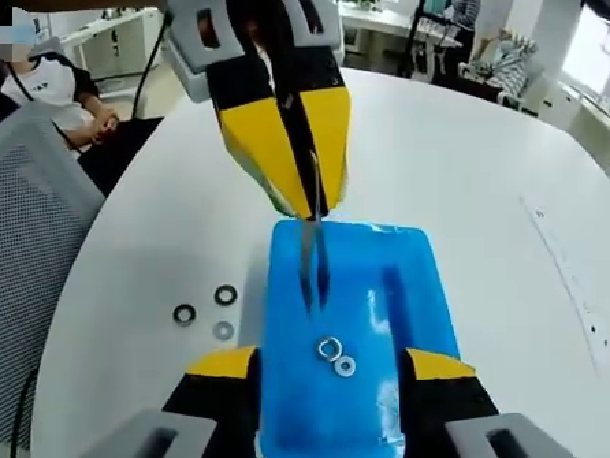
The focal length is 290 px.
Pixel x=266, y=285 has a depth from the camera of 24.0 cm.
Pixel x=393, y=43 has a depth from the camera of 216.3 cm.
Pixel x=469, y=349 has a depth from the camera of 20.6 cm.
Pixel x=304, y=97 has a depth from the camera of 10.1 cm.
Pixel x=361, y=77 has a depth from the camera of 61.0 cm.
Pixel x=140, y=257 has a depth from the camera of 24.3 cm.
